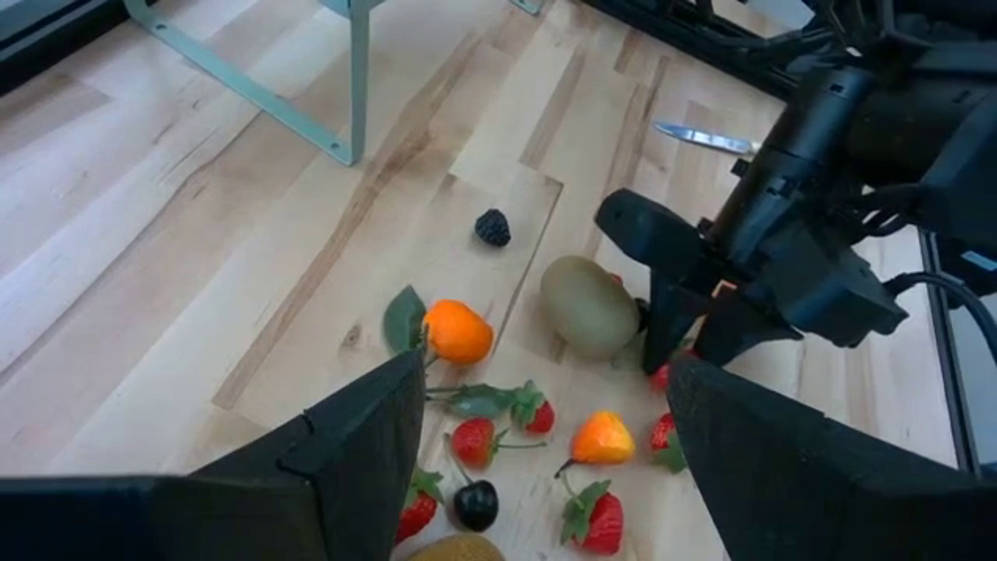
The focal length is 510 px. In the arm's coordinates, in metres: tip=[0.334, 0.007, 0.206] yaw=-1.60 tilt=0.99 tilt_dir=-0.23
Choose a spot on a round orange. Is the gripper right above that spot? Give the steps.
Round orange: at (461, 335)
Spot straight below the gripper: (421, 521)
Offset right in the image ≈ 0.010 m
Offset up in the image ≈ 0.093 m
Image right, in the arm's axes = (cos(yaw), sin(yaw)) = (cos(-1.60), sin(-1.60)) = (-0.029, -1.000)
Image up, in the arm's axes = (-sin(yaw), cos(yaw)) = (1.000, -0.029)
Move = offset right * image right + offset up * image up = 0.010 * (-0.029, -1.000) + 0.093 * (1.000, -0.029) = (0.093, -0.013) m
New position = tip + move = (0.334, 0.007) + (0.093, -0.013) = (0.427, -0.006) m
Distance to move = sqrt(0.093^2 + (-0.013)^2) = 0.094 m
Lined up (within 0.02 m)? 0.094 >= 0.02, so no
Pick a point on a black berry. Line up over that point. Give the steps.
Black berry: at (493, 225)
Spot straight below the gripper: (421, 521)
Offset right in the image ≈ 0.031 m
Offset up in the image ≈ 0.193 m
Image right, in the arm's axes = (cos(yaw), sin(yaw)) = (cos(-1.60), sin(-1.60)) = (-0.029, -1.000)
Image up, in the arm's axes = (-sin(yaw), cos(yaw)) = (1.000, -0.029)
Move = offset right * image right + offset up * image up = 0.031 * (-0.029, -1.000) + 0.193 * (1.000, -0.029) = (0.192, -0.037) m
New position = tip + move = (0.334, 0.007) + (0.192, -0.037) = (0.526, -0.030) m
Distance to move = sqrt(0.192^2 + (-0.037)^2) = 0.196 m
Lined up already (within 0.02 m)? 0.196 >= 0.02, so no
